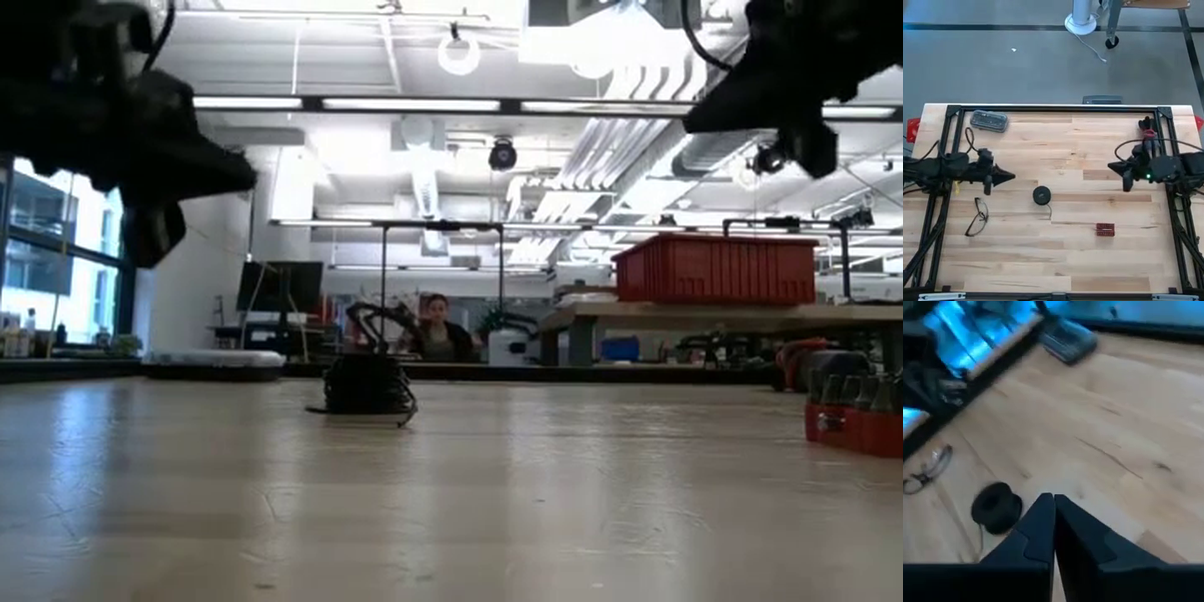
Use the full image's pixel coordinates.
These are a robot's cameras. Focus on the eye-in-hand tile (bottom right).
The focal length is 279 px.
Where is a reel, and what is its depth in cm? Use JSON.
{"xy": [997, 508], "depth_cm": 37.6}
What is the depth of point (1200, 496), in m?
0.291
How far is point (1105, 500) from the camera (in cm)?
34.2
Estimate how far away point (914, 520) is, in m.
0.507
